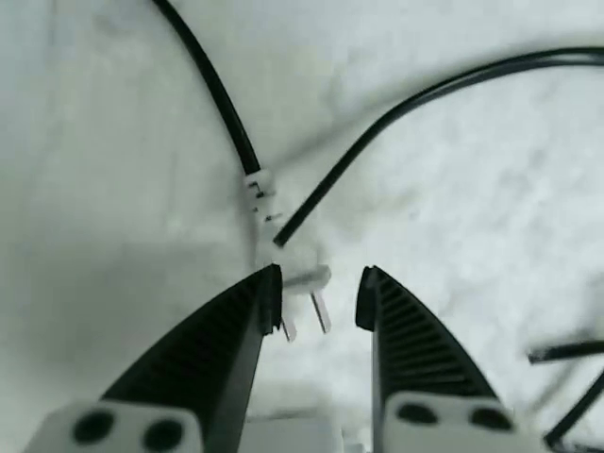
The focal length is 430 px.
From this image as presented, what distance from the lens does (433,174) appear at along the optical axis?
0.133 m

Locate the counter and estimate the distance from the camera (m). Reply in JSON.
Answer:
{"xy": [113, 189], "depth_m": 0.139}

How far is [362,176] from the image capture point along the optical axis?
13.4 cm

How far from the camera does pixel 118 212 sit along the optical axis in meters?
0.140

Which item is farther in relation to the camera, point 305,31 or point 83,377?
point 83,377

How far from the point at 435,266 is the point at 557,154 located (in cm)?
5.0

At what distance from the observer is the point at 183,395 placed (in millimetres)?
83

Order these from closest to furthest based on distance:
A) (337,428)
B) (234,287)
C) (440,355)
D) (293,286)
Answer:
1. (440,355)
2. (234,287)
3. (293,286)
4. (337,428)

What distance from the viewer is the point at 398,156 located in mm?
132

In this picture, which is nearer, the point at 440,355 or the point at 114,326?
the point at 440,355

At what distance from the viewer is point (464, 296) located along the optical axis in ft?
0.471

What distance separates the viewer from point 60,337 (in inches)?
5.99

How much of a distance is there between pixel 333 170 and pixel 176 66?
0.185 feet

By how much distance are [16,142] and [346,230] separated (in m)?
0.109

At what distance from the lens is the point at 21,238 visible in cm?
14.4

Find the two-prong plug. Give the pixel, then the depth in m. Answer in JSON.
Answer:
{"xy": [304, 279], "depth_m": 0.137}

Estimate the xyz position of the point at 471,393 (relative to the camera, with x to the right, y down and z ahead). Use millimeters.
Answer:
(33, 32, 81)

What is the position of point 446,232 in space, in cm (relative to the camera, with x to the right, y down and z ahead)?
(4.8, 0.4, 13.8)

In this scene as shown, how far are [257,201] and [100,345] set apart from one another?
0.258 feet
